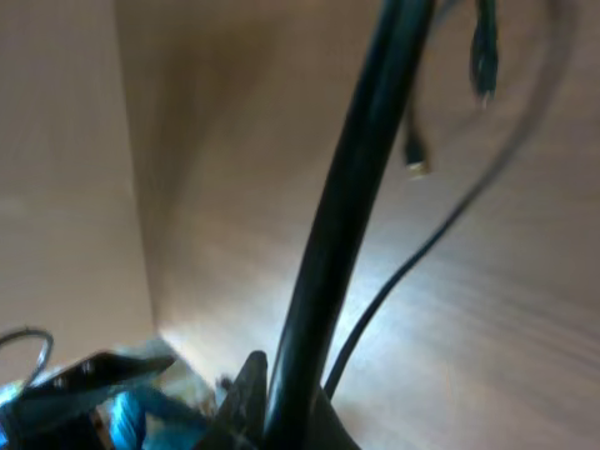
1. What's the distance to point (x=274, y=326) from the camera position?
The scene depth at point (x=274, y=326) is 0.591m.
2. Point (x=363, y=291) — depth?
Point (x=363, y=291) lies at roughly 0.440m from the camera.
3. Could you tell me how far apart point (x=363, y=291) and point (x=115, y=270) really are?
The distance separating point (x=363, y=291) and point (x=115, y=270) is roughly 0.705m.
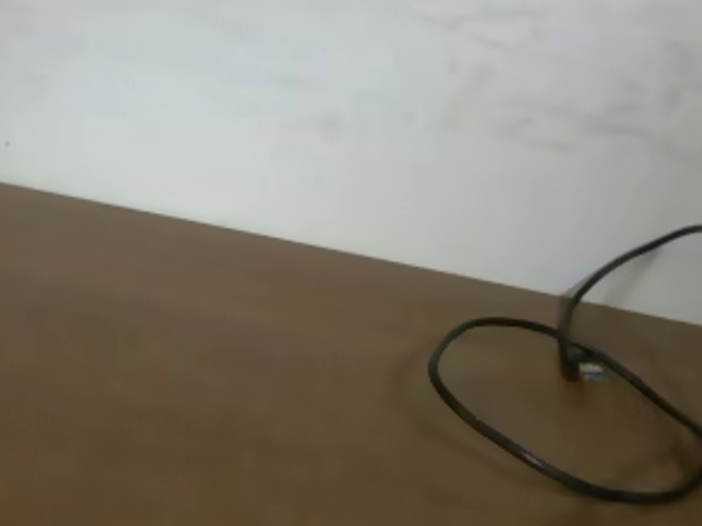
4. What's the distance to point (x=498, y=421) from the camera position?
The scene depth at point (x=498, y=421) is 0.458m.
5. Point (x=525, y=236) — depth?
Point (x=525, y=236) lies at roughly 0.622m from the camera.
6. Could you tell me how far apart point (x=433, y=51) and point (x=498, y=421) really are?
The distance separating point (x=433, y=51) and point (x=498, y=421) is roughly 0.268m.
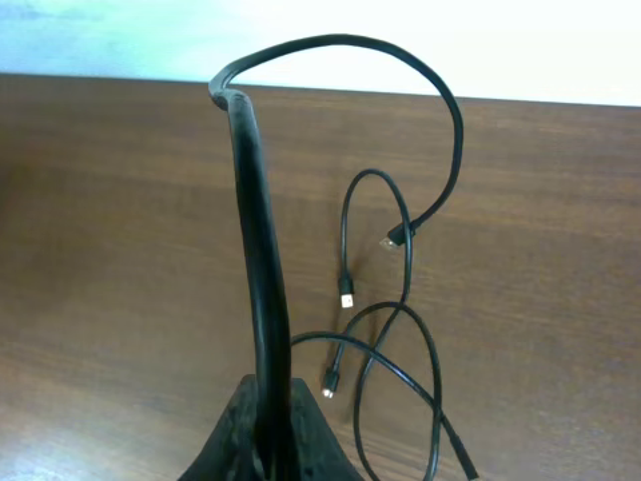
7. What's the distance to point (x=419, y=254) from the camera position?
The scene depth at point (x=419, y=254) is 0.477m.
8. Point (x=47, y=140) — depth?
Point (x=47, y=140) lies at roughly 0.609m from the camera.
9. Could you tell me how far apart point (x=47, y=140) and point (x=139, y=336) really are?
The distance separating point (x=47, y=140) and point (x=139, y=336) is roughly 0.343m.
